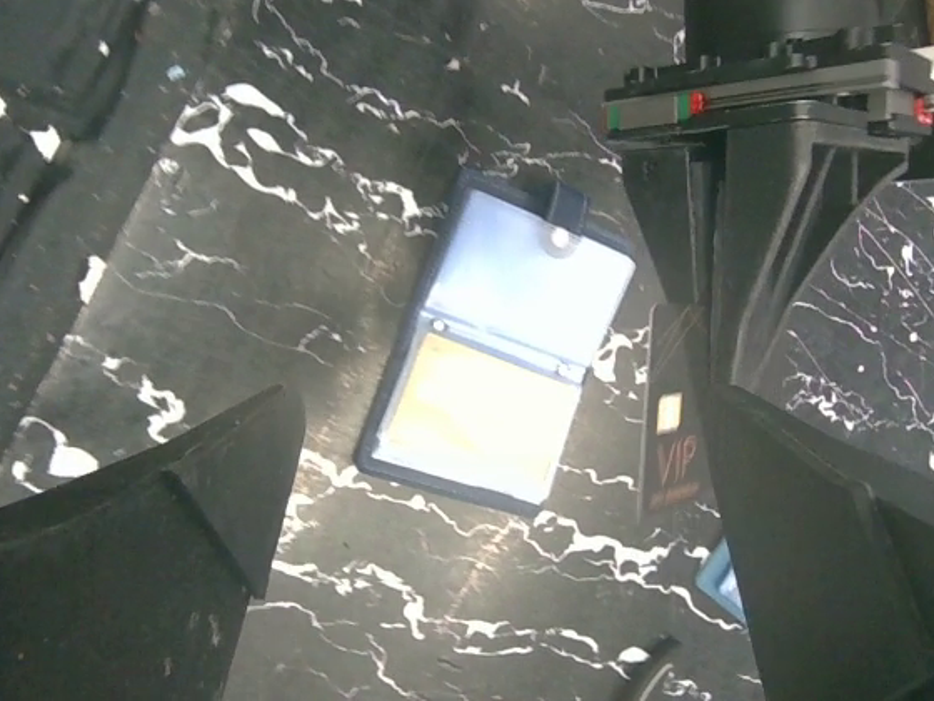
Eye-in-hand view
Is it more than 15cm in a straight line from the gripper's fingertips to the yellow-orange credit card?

yes

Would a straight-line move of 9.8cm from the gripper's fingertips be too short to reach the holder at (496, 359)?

yes

